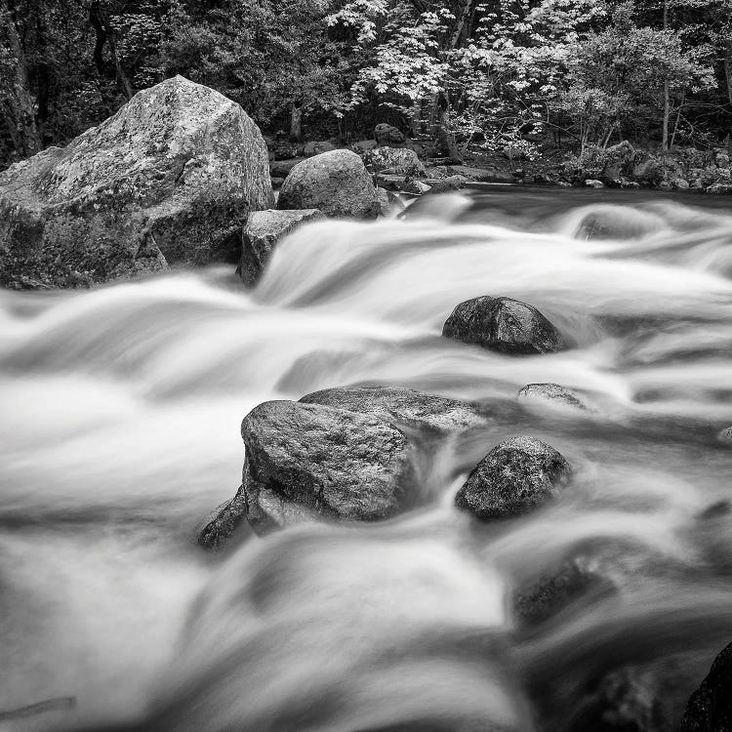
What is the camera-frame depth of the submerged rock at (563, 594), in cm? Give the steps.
Opposite edges: (515, 613), (601, 570)
True size across the view: about 37.6 cm
Size in pixels = sqrt((601 - 515)^2 + (613 - 570)^2) = 96 px
Focal length: about 710 px
Depth = focal length * true size / size in pixels = 710 * 37.6 / 96 = 278.1 cm
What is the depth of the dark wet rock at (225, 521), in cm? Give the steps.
Opposite edges: (244, 492), (200, 546)
True size across the view: about 35.2 cm
Size in pixels = sqrt((244 - 200)^2 + (546 - 492)^2) = 70 px
Depth = focal length * true size / size in pixels = 710 * 35.2 / 70 = 357.0 cm
